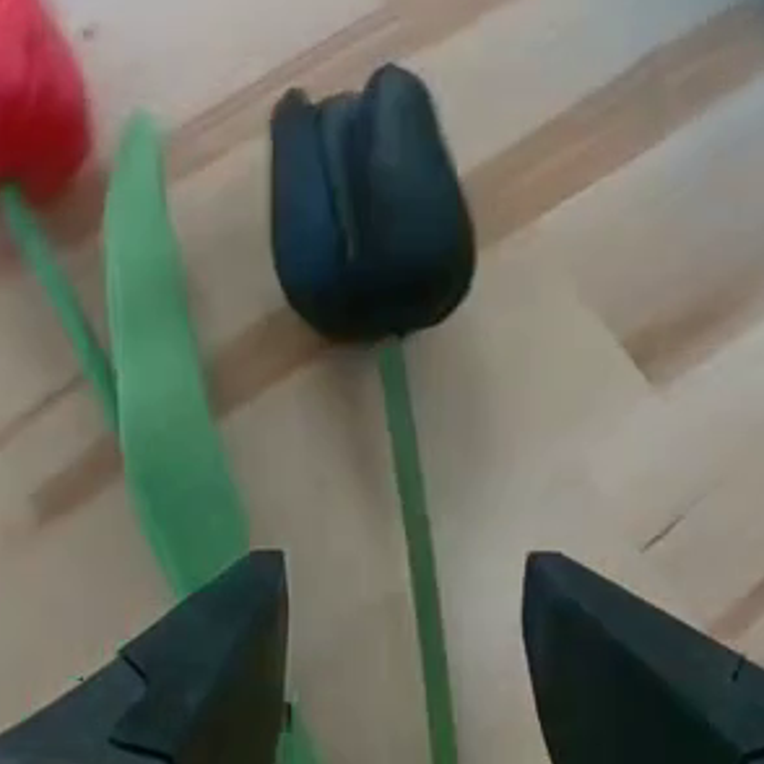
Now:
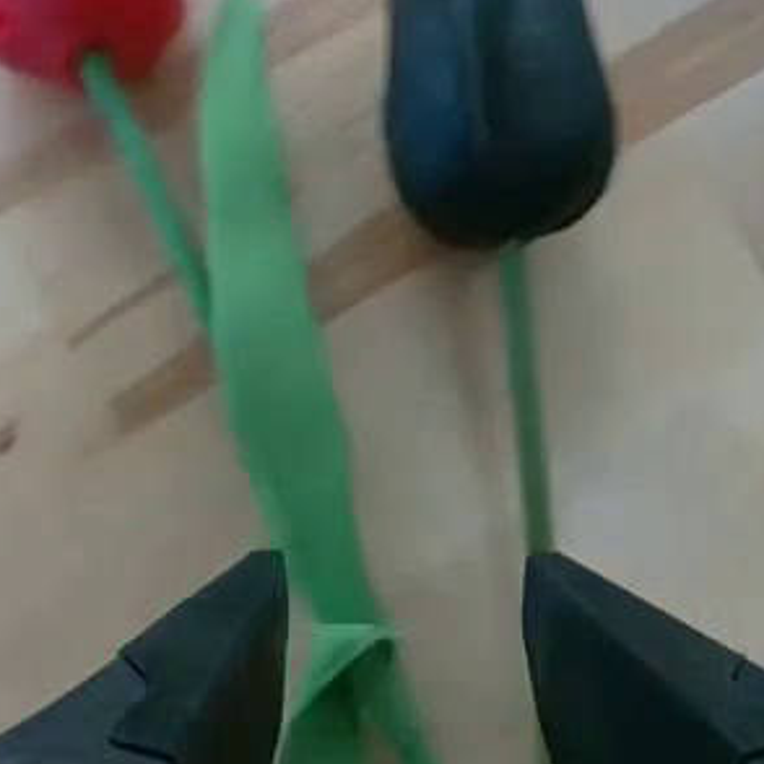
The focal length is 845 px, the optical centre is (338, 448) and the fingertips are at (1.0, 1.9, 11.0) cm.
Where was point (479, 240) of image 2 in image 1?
[361, 335]
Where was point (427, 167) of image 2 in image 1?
[309, 272]
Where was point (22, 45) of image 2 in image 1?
out of view
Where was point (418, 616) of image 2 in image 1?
[317, 681]
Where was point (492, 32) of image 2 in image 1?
[356, 160]
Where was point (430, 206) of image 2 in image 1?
[314, 306]
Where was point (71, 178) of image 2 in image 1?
out of view
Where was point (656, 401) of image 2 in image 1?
[530, 469]
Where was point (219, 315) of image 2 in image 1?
[123, 410]
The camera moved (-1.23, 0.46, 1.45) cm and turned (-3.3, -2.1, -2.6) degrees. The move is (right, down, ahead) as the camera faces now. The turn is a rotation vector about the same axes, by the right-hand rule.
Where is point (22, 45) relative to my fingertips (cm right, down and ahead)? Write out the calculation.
Same point in image 1: out of view, so can't triangulate
Depth: about 13.2 cm
Right of the camera = (x - centre x) * depth / focal length = (22 - 338) * 13.2 / 845 = -4.9 cm
Down from the camera = (y - centre y) * depth / focal length = (45 - 448) * 13.2 / 845 = -6.3 cm
Offset = (right, down, depth) - fingertips = (-4.9, -6.3, 13.2) - (1.0, 1.9, 11.0) = (-5.9, -8.2, 2.2) cm
Is that point where the fingertips would close? no
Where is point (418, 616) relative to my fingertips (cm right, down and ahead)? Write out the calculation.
Same point in image 1: (317, 681)
Lens distortion: small
Corrected for the turn = (317, 681) rotated by (3.3, 2.1, 2.6) degrees = (339, 629)
Disparity in x = 339 - 418 = -79 px
Pixels from centre = 339 - 338 = 1 px
Depth = (focal length * move right - pixels from centre * move ahead) / disparity = (845 * (-1.23) - 1 * 1.45) / (-79) = (-1039.35 - 1.45) / (-79) = -1040.8 / (-79) = 13.2 cm
Right of the camera = (x - centre x) * depth / focal length = (418 - 338) * 13.2 / 845 = 1.2 cm
Down from the camera = (y - centre y) * depth / focal length = (616 - 448) * 13.2 / 845 = 2.6 cm
Offset = (right, down, depth) - fingertips = (1.2, 2.6, 13.2) - (1.0, 1.9, 11.0) = (0.2, 0.7, 2.2) cm
Is that point where the fingertips would close? no
